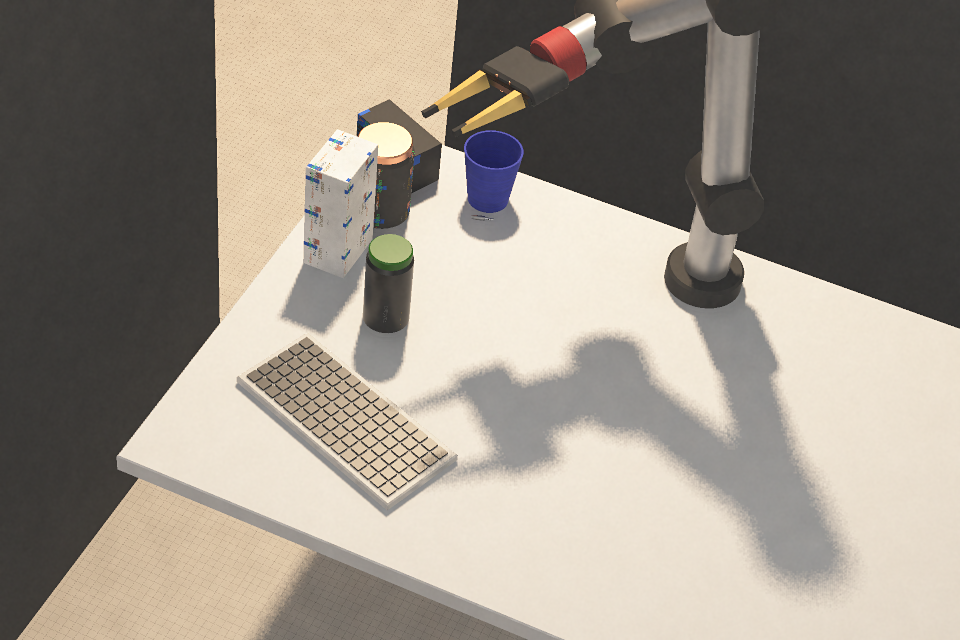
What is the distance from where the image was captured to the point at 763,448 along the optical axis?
2.637m

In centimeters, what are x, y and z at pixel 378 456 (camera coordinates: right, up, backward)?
(-13.5, -18.2, -255.0)

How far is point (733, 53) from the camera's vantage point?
249.6 centimetres

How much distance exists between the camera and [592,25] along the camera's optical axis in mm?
2550

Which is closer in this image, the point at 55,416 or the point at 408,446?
the point at 408,446

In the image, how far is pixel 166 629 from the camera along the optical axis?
3241 mm

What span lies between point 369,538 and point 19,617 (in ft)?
3.171

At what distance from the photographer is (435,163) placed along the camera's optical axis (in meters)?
2.932

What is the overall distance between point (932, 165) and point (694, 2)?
78.7 cm

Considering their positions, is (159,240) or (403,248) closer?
(403,248)

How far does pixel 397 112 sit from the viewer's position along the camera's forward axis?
295.3cm

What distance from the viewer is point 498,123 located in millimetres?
3411

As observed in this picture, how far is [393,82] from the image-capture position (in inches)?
169.71

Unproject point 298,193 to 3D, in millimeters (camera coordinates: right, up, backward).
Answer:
(-382, 266, -4027)

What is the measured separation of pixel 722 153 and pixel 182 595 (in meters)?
1.284

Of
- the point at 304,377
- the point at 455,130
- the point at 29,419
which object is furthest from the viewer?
the point at 29,419

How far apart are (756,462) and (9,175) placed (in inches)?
43.08
